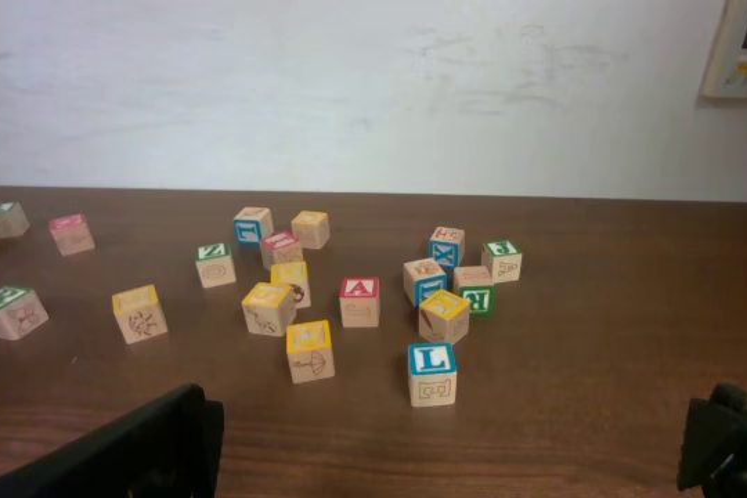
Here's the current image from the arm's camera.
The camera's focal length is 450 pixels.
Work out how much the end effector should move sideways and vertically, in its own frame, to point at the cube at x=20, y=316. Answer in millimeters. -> The alignment correction needed for the cube at x=20, y=316 in the gripper's frame is 334mm left and 129mm down.
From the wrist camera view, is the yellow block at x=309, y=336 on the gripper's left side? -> Yes
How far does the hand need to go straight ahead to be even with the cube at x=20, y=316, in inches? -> Close to 9.1in.
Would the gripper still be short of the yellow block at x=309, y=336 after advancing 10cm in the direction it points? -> Yes
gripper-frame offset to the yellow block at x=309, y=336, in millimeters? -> Move the gripper 87mm left, 121mm down and 194mm forward.
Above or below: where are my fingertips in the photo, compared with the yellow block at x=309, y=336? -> The fingertips appear below the yellow block at x=309, y=336 in the photo.
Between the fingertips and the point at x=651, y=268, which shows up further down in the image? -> In the image, the fingertips appear further down.
